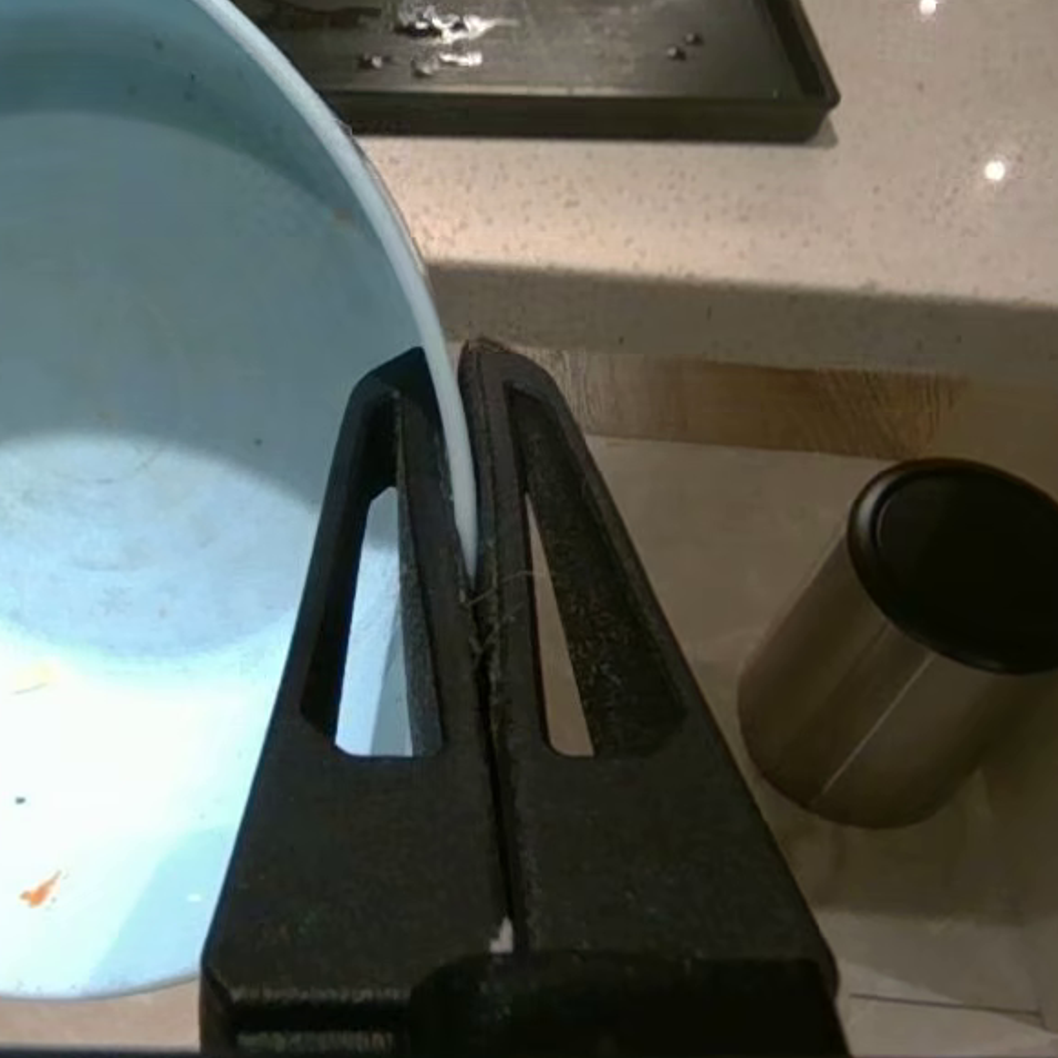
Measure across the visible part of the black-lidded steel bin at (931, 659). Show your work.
Actual size: about 19.1 cm
Opposite edges: (825, 558), (1000, 725)
Size in the image = sqrt((1000 - 825)^2 + (725 - 558)^2) = 242 px
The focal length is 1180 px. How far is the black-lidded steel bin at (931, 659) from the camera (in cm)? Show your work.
Distance from the camera = focal length * actual size / size in the image = 1180 * 19.1 / 242 = 93.1 cm
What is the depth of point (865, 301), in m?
0.38
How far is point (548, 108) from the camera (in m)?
0.42
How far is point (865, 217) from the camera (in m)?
0.40
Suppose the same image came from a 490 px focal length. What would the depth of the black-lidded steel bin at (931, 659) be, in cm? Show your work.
Distance from the camera = focal length * actual size / size in the image = 490 * 19.1 / 242 = 38.7 cm
